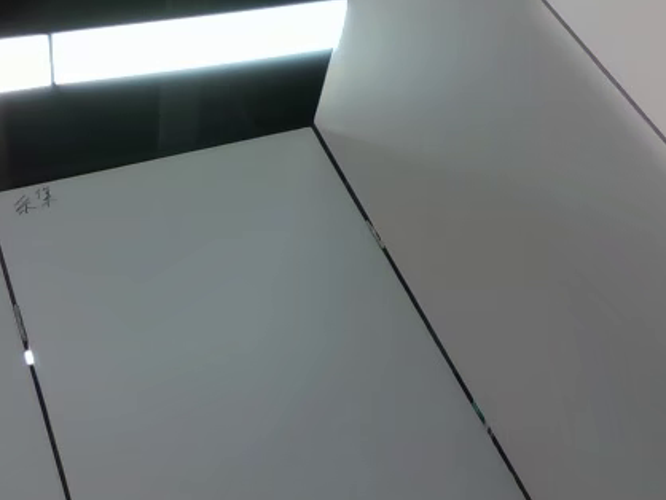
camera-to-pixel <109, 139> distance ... 332 cm.
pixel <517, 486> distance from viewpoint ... 95 cm.
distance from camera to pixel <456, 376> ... 101 cm.
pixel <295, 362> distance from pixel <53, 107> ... 236 cm.
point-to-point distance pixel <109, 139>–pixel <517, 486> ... 263 cm.
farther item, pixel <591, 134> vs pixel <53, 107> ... Pixel <53, 107>.
